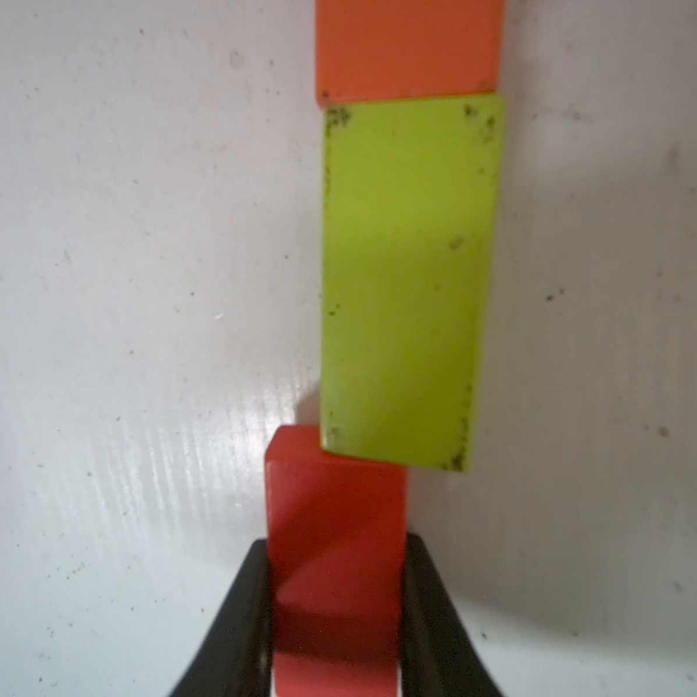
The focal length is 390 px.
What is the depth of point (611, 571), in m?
0.090
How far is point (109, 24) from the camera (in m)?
0.089
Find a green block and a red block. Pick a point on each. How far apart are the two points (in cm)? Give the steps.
Green block: pixel (406, 284), depth ≈ 7.2 cm
Red block: pixel (333, 495), depth ≈ 8.0 cm
Offset across the image ≈ 4.1 cm
Depth offset = 8.0 − 7.2 = 0.8 cm
Total distance = √(offset across the image² + depth offset²) = √(4.1² + 0.8²) = 4.2 cm
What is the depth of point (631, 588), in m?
0.090
